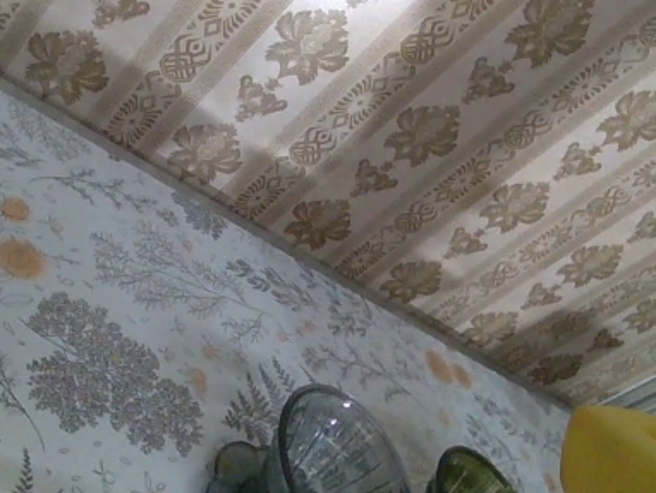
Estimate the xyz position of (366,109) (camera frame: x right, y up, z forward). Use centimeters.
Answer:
(3.2, 11.9, 58.0)

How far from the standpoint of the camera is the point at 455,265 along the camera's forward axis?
740 mm

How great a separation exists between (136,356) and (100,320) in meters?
0.03

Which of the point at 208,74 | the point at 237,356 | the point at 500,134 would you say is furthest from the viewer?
the point at 500,134

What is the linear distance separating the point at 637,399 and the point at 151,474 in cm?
77.9

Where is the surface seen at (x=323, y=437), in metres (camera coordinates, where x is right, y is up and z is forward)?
(-0.004, -0.116, 0.420)

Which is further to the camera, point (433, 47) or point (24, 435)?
point (433, 47)

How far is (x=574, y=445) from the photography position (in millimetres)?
97

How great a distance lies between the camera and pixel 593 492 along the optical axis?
93 mm

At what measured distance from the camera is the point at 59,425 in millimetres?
357

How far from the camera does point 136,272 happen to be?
0.47 metres

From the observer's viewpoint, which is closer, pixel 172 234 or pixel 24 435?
pixel 24 435

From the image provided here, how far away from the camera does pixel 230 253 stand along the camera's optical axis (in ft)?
1.85

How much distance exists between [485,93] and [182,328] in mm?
325

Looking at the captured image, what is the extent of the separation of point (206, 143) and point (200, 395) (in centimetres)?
23.4

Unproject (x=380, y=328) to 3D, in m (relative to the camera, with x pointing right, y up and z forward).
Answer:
(0.050, -0.080, 0.680)

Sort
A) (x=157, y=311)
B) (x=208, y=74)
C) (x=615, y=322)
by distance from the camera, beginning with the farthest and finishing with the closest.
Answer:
(x=615, y=322), (x=208, y=74), (x=157, y=311)

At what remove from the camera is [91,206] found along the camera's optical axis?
18.57 inches

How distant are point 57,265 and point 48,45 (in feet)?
0.63

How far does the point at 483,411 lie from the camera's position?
73.9 cm

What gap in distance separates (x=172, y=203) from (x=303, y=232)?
0.547 ft

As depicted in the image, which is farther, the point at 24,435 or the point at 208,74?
the point at 208,74

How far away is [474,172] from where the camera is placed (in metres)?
0.65
